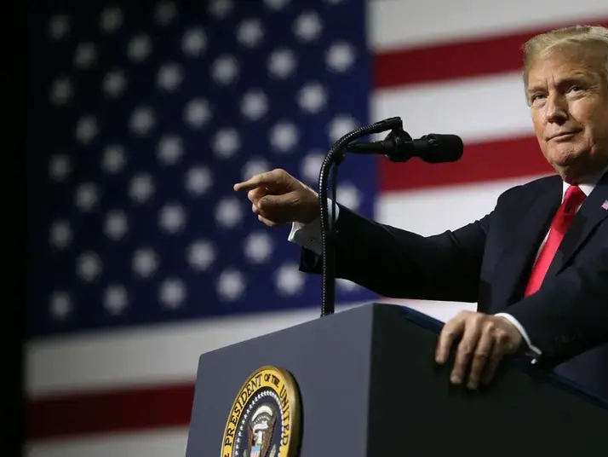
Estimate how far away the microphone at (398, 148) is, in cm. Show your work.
Edge pixels: (348, 145), (463, 147)
Actual span across the line of sight ~ 15.1 cm
Apparent span = sqrt((463 - 348)**2 + (147 - 145)**2) = 115 px
Focal length ~ 4170 px
Depth = focal length * actual span / apparent span = 4170 * 15.1 / 115 = 547.5 cm
